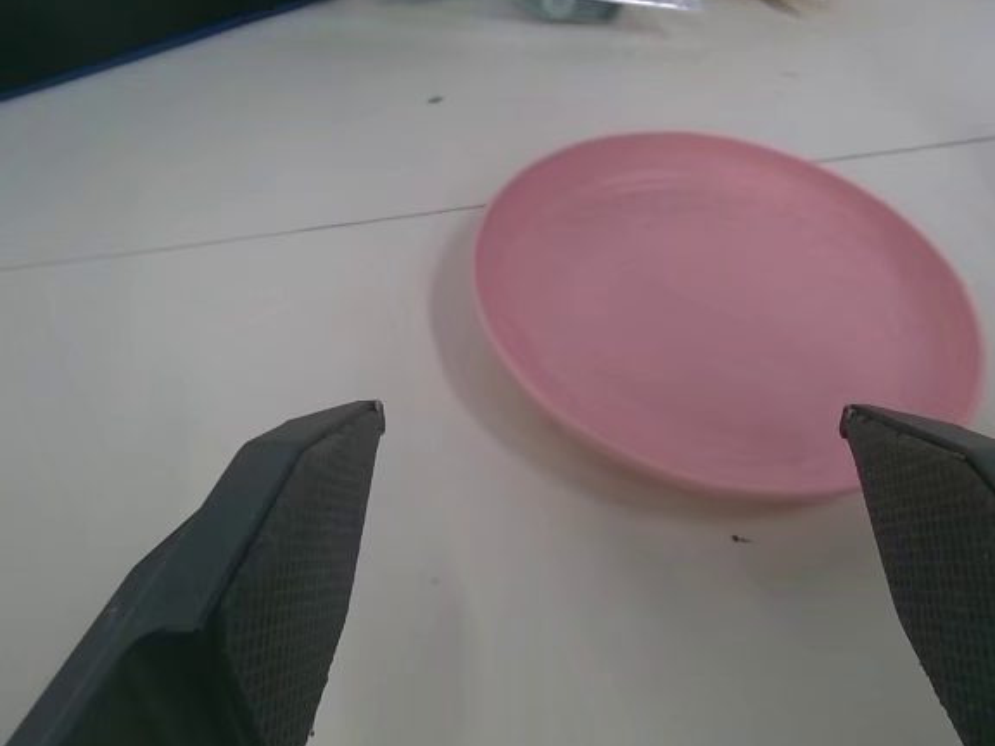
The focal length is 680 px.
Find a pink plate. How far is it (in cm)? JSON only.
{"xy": [728, 309], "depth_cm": 28.8}
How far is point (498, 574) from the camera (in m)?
0.21
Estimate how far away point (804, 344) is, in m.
0.28
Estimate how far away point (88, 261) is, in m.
0.29
